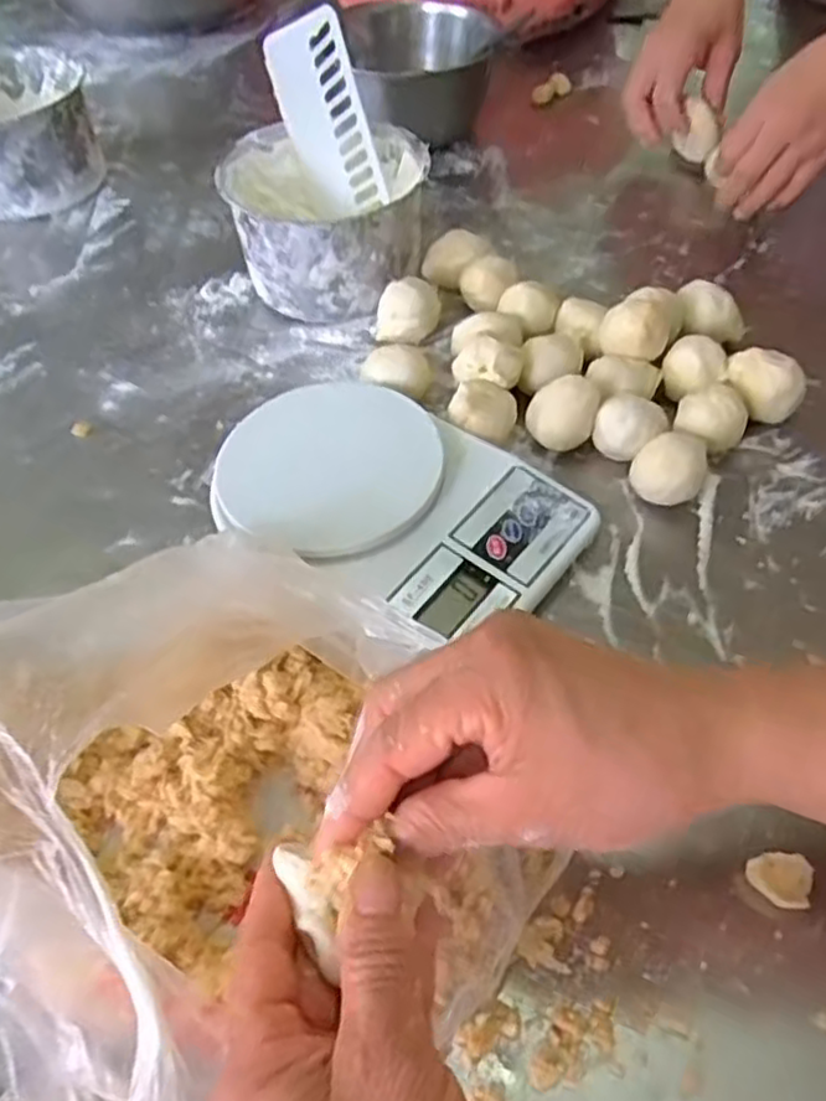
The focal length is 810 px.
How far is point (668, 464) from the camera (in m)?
0.47
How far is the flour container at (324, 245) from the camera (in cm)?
61.8
